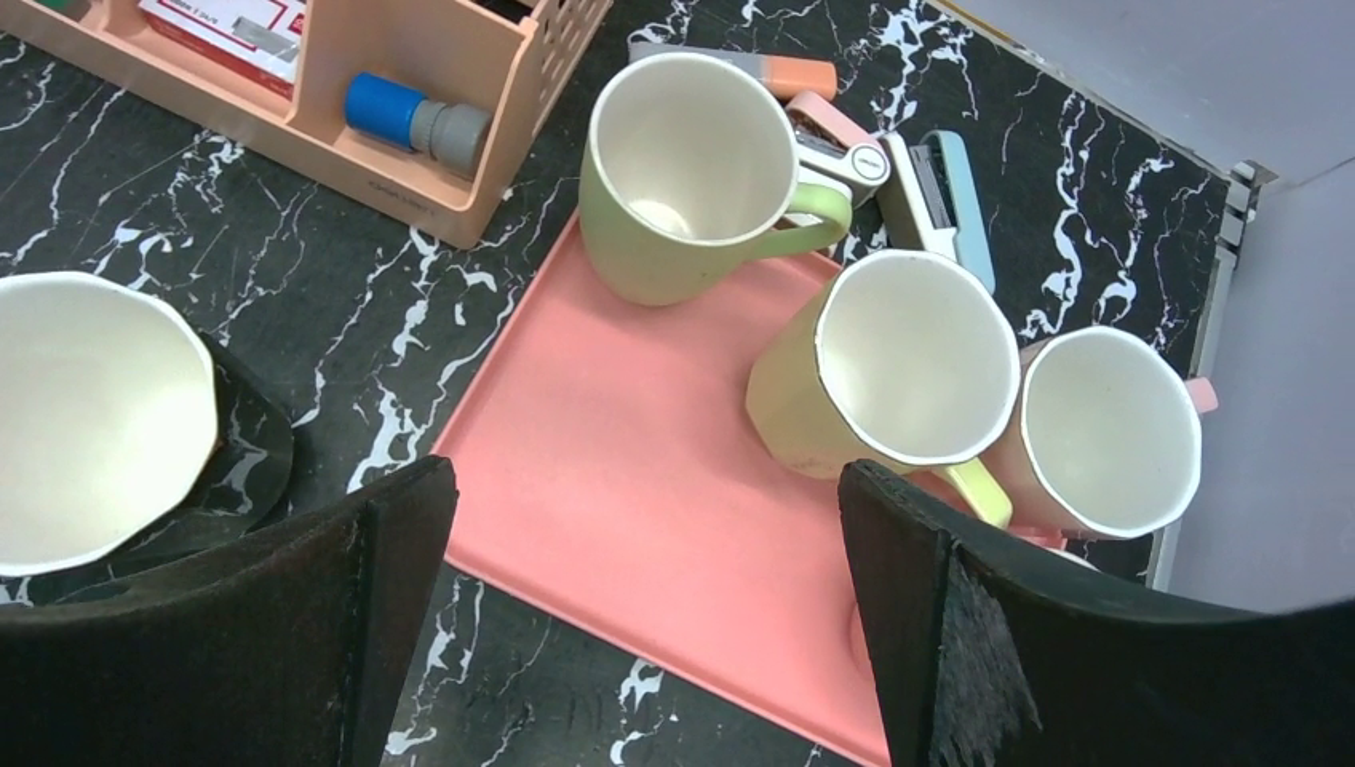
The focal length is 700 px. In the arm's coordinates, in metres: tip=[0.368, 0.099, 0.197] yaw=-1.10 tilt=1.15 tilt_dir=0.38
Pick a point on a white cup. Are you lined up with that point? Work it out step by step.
White cup: pixel (106, 360)
Spot straight below the gripper: (577, 529)
Offset right in the picture ≈ -0.144 m
Offset up in the picture ≈ 0.039 m
Picture right, in the arm's axes = (cos(yaw), sin(yaw)) = (cos(-1.10), sin(-1.10)) = (0.454, -0.891)
Picture up, in the arm's axes = (-sin(yaw), cos(yaw)) = (0.891, 0.454)
Move = offset right * picture right + offset up * picture up = -0.144 * (0.454, -0.891) + 0.039 * (0.891, 0.454) = (-0.031, 0.146) m
New position = tip + move = (0.368, 0.099) + (-0.031, 0.146) = (0.337, 0.245) m
Length of the move = sqrt((-0.031)^2 + 0.146^2) = 0.149 m
Lined up (within 0.02 m)? 0.149 >= 0.02, so no
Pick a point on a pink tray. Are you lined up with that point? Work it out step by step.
Pink tray: pixel (636, 520)
Spot straight below the gripper: (577, 529)
Offset right in the picture ≈ 0.028 m
Offset up in the picture ≈ 0.004 m
Picture right, in the arm's axes = (cos(yaw), sin(yaw)) = (cos(-1.10), sin(-1.10)) = (0.454, -0.891)
Picture up, in the arm's axes = (-sin(yaw), cos(yaw)) = (0.891, 0.454)
Move = offset right * picture right + offset up * picture up = 0.028 * (0.454, -0.891) + 0.004 * (0.891, 0.454) = (0.016, -0.023) m
New position = tip + move = (0.368, 0.099) + (0.016, -0.023) = (0.384, 0.076) m
Length of the move = sqrt(0.016^2 + (-0.023)^2) = 0.028 m
Lined up (within 0.02 m)? 0.028 >= 0.02, so no
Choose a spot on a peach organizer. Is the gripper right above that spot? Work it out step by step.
Peach organizer: pixel (486, 63)
Spot straight below the gripper: (577, 529)
Offset right in the picture ≈ -0.051 m
Offset up in the picture ≈ 0.191 m
Picture right, in the arm's axes = (cos(yaw), sin(yaw)) = (cos(-1.10), sin(-1.10)) = (0.454, -0.891)
Picture up, in the arm's axes = (-sin(yaw), cos(yaw)) = (0.891, 0.454)
Move = offset right * picture right + offset up * picture up = -0.051 * (0.454, -0.891) + 0.191 * (0.891, 0.454) = (0.147, 0.132) m
New position = tip + move = (0.368, 0.099) + (0.147, 0.132) = (0.515, 0.231) m
Length of the move = sqrt(0.147^2 + 0.132^2) = 0.198 m
Lined up (within 0.02 m)? 0.198 >= 0.02, so no
